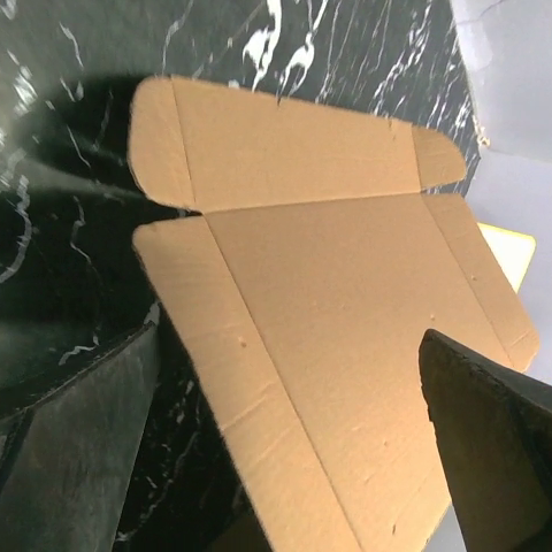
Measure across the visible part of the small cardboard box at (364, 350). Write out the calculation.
Physical size ≈ 23.3 cm
Opposite edges: (249, 92), (440, 517)
Size in the image = √((440 − 249)² + (517 − 92)²) = 466 px
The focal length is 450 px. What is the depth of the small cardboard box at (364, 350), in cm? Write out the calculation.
Depth = focal length × physical size / size in the image = 450 × 23.3 / 466 = 22.5 cm
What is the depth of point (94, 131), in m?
0.173
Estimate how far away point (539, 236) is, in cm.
84.9
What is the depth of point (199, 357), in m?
0.151
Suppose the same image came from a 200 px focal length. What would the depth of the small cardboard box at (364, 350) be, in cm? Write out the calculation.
Depth = focal length × physical size / size in the image = 200 × 23.3 / 466 = 10.0 cm
